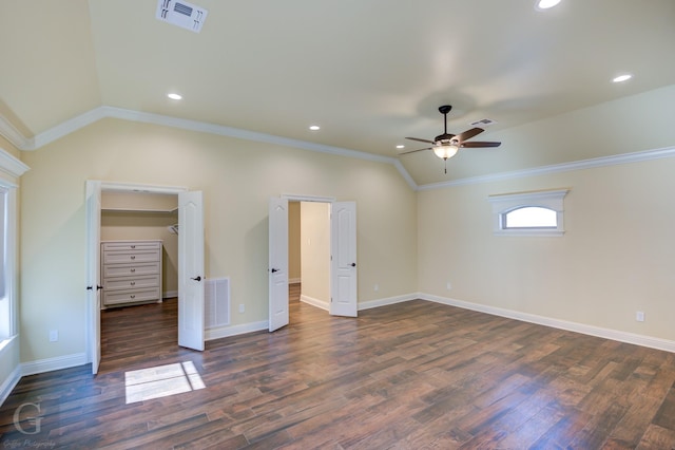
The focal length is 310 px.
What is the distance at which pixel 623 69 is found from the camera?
311 centimetres

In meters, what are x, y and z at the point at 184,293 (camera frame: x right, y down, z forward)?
(-2.13, 0.94, 4.38)

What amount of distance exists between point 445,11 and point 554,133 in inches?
132

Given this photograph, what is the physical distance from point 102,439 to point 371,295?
4.82 meters

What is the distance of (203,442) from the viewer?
237cm

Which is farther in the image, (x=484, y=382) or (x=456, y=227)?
(x=456, y=227)

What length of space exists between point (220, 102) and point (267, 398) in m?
3.40

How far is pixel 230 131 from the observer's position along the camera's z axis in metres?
4.87

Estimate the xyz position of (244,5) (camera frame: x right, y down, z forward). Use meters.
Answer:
(-0.66, -1.56, 2.24)

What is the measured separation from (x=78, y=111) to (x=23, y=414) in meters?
3.13

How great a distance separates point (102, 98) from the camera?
3.73m

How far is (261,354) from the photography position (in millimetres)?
4074

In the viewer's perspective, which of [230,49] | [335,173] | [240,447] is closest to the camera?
[240,447]

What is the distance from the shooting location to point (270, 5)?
2.24m

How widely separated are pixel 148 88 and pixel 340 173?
3.45 m

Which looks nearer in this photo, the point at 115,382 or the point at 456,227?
the point at 115,382

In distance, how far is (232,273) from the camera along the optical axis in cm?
486

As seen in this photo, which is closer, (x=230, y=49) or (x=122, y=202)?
(x=230, y=49)

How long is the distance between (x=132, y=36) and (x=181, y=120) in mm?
1957

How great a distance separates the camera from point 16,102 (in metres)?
2.77

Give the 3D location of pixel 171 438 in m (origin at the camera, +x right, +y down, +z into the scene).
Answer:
(-1.27, 1.63, 2.40)

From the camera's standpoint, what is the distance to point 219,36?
260 centimetres

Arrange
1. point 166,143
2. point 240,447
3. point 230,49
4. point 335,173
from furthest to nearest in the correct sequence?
point 335,173, point 166,143, point 230,49, point 240,447
